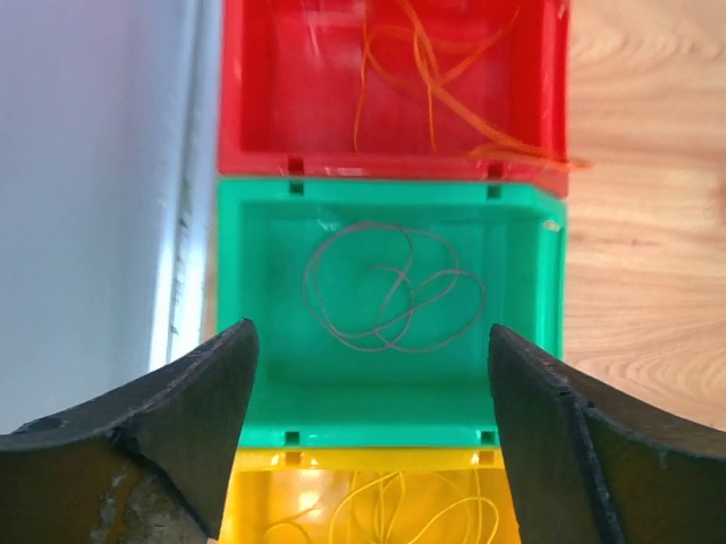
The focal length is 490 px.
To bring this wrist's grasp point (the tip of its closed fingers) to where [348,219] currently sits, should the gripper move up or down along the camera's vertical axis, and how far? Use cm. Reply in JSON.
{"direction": "up", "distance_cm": 4.9}

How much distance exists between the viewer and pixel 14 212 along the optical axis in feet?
0.956

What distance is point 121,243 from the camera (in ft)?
0.956

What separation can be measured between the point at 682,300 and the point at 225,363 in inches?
11.89

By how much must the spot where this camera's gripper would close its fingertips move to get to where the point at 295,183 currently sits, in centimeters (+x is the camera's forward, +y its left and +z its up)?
(6.9, 3.2, 5.8)

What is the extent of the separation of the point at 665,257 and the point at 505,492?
0.179m

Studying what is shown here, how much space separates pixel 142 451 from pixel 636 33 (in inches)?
13.96

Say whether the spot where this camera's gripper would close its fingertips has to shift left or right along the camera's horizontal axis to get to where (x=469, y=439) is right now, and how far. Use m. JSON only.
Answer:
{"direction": "right", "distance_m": 0.046}

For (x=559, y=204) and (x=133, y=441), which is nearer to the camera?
(x=133, y=441)

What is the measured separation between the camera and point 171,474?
0.089m

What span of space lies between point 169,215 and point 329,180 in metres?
0.165

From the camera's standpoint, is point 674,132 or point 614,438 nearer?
point 614,438

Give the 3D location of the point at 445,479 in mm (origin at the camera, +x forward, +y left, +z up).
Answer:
(299, -51, -128)

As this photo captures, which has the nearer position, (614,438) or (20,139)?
(614,438)

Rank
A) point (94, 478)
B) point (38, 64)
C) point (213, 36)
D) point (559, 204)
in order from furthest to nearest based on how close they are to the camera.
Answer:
1. point (213, 36)
2. point (38, 64)
3. point (559, 204)
4. point (94, 478)

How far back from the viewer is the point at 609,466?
2.85 inches

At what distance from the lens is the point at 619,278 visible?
304mm

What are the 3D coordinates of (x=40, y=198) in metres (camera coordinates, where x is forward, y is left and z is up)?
(0.291, 0.190, 0.043)

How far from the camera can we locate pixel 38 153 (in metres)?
0.291

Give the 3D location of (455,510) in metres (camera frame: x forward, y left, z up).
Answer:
(0.300, -0.057, -0.148)

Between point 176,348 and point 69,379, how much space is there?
6.5 cm

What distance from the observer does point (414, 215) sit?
0.263 metres

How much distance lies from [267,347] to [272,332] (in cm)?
1.1

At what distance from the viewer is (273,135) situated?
292 mm

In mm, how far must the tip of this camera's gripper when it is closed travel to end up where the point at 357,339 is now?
151

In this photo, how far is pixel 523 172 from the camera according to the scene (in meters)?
0.222

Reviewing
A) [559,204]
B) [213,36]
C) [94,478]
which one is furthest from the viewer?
[213,36]
